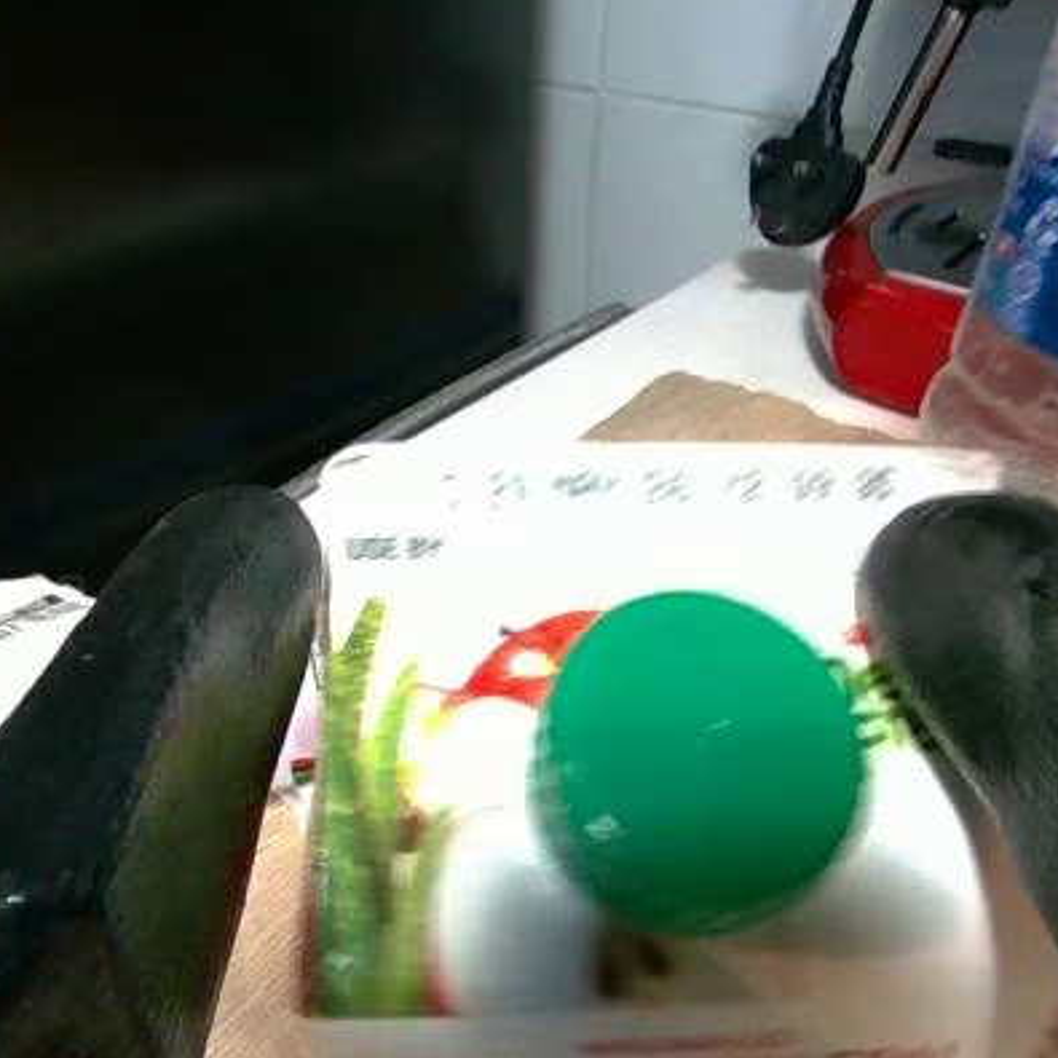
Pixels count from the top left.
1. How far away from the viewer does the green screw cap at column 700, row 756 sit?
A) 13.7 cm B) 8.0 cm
B) 8.0 cm
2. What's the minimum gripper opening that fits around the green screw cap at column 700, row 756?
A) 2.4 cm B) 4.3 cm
A) 2.4 cm
